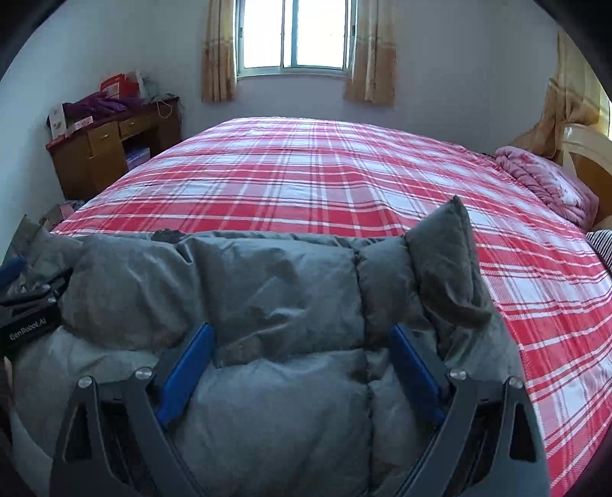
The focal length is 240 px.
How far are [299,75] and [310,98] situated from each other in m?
0.229

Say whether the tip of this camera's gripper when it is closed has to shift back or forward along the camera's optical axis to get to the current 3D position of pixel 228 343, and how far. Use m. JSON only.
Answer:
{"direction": "back", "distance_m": 0.024}

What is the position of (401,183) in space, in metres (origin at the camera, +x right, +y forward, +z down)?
(0.197, 0.400, -0.149)

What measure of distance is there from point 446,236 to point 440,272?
0.020m

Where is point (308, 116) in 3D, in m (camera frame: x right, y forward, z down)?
(0.086, 1.692, -1.217)

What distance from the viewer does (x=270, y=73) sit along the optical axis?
147.4 centimetres

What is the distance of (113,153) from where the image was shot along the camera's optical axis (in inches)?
41.65

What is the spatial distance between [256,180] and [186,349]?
346 mm

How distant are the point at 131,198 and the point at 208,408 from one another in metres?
0.408

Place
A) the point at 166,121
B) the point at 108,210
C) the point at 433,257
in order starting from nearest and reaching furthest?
the point at 433,257 → the point at 108,210 → the point at 166,121

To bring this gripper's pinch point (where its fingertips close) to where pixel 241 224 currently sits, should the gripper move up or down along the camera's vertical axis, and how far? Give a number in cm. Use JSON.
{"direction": "up", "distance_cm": 8.2}

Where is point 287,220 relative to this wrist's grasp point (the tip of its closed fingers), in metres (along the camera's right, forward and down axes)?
(-0.015, 0.157, -0.087)

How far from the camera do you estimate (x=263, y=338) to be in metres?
0.104

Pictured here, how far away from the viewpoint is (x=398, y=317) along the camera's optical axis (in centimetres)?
11.4

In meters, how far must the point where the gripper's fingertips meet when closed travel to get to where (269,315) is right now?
0.028

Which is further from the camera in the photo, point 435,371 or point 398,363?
point 398,363

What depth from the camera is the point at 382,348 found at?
0.110 metres

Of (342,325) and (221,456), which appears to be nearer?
(221,456)

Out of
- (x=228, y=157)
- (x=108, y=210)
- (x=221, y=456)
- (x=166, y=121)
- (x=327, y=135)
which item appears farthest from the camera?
(x=166, y=121)

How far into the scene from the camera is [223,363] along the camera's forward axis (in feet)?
0.327

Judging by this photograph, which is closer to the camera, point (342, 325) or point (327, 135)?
point (342, 325)

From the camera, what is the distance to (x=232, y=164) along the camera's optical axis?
1.453 ft

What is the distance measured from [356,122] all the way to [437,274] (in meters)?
1.983

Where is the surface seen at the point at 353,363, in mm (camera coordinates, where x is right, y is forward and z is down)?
(26, 101, 48)

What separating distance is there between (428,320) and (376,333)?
0.032m

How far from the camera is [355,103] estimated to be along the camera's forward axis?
1553 mm

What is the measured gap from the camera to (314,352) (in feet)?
0.347
